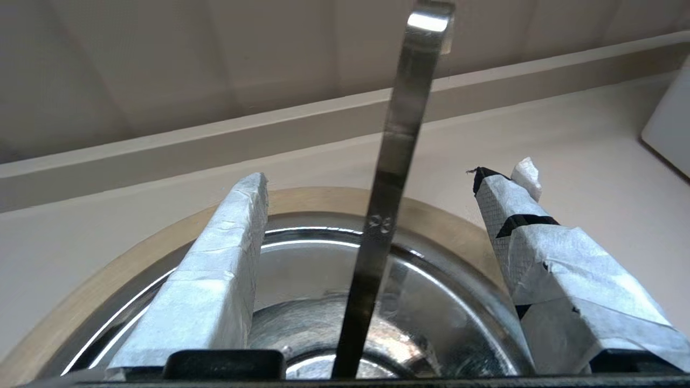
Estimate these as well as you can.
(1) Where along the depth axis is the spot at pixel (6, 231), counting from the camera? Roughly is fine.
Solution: Approximately 208 mm.
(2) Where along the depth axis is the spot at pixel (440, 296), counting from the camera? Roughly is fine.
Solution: Approximately 172 mm.
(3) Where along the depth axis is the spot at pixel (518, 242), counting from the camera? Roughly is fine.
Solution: Approximately 92 mm.
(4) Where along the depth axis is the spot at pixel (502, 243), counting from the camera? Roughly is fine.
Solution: Approximately 101 mm.
